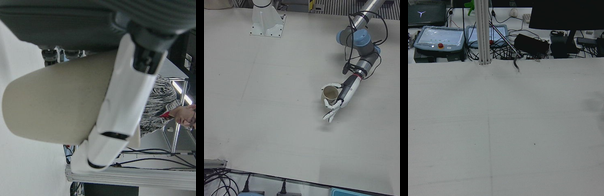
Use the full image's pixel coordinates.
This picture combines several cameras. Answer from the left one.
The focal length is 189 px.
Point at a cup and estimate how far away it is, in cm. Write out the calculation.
Location: (59, 110)
Opposite edges: (55, 64), (75, 144)
Span in pixels = sqrt((75 - 55)^2 + (144 - 64)^2) = 82 px
Physical span: about 5.5 cm
Depth = focal length * physical span / span in pixels = 189 * 5.5 / 82 = 12.7 cm
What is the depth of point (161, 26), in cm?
6.4
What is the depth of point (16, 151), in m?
0.348
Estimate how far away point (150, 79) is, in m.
0.076
